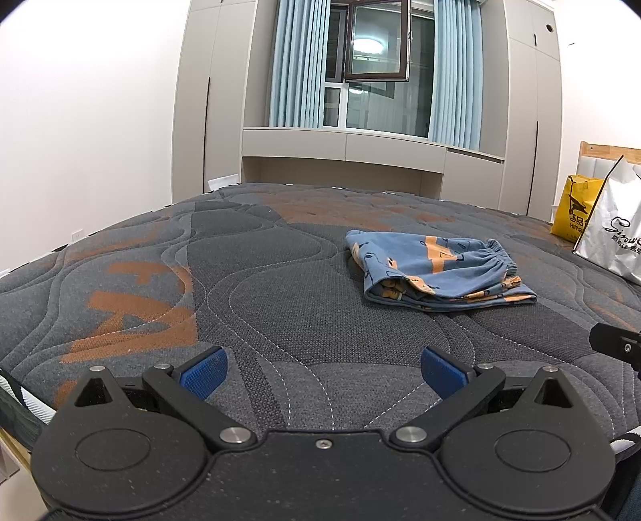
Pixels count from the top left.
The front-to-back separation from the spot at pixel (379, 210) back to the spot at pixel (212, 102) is 83.7 cm.
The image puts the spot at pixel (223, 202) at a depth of 83.6 cm.
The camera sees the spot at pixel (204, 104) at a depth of 173.0 cm.
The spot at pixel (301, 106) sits 213.0 cm from the camera.
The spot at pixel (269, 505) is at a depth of 4.2 cm.
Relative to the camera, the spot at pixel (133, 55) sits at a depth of 113.1 cm.
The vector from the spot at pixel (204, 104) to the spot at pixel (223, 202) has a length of 144.9 cm.
